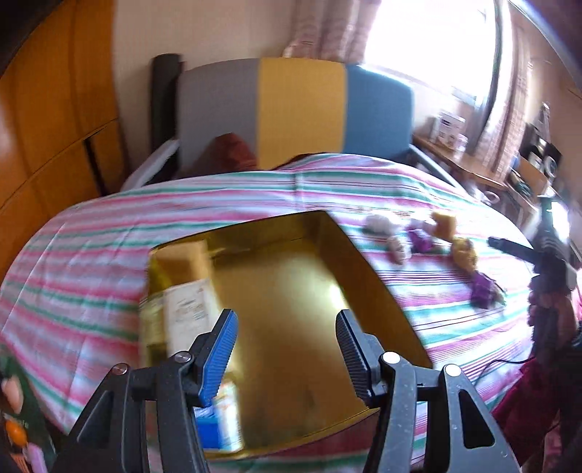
**Question:** how far away is the spot at pixel (318, 122) from the camera in this shot
Use centimeters.
**Answer:** 83.3

**Question:** Is the white box near (186, 313) nearer the camera than the yellow box near (182, 254) is?
**Answer:** Yes

**Question:** what is distance of the blue box near (214, 426) to the camera
Use centimeters.
**Answer:** 15.0

**Question:** Which one is farther, camera-wise: the gold tray near (378, 284) or the spot at pixel (401, 118)?
**Answer:** spot at pixel (401, 118)

**Question:** How far is the yellow box near (182, 254) away from the blue box near (214, 426) in centimeters?
**Answer:** 19.2

**Question:** Can you measure the white box near (186, 313) to the gold tray near (378, 284) in centimeters?
**Answer:** 21.8

